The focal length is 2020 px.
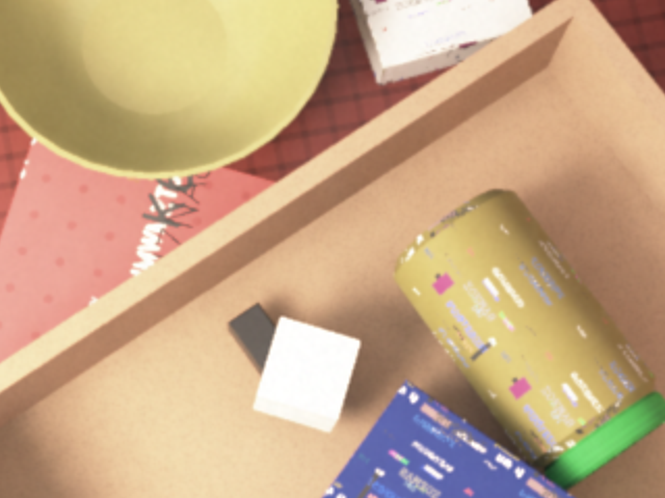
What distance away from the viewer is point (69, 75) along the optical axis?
1065 millimetres

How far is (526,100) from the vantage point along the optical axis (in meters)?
1.084

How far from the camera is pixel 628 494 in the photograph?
103.1 centimetres

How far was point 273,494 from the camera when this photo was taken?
101.7cm

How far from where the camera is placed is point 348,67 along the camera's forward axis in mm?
1085

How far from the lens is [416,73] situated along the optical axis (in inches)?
42.63

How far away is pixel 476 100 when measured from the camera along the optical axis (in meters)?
1.051

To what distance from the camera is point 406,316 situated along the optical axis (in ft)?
3.437

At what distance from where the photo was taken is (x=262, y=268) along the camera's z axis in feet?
3.440
